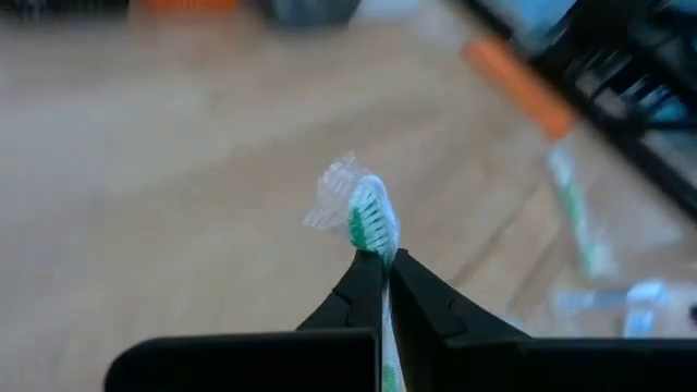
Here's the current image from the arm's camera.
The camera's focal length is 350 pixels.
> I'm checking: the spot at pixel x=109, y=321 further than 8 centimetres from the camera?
yes
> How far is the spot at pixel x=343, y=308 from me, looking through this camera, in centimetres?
Approximately 6.8 centimetres.
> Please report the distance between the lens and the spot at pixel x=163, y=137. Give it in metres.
Looks like 0.261 metres.
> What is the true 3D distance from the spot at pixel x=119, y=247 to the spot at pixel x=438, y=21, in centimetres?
It comes to 52.9 centimetres.
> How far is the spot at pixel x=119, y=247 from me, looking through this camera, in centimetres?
About 21.1 centimetres from the camera.
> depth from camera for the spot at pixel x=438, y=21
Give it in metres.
Roughly 0.544 metres.
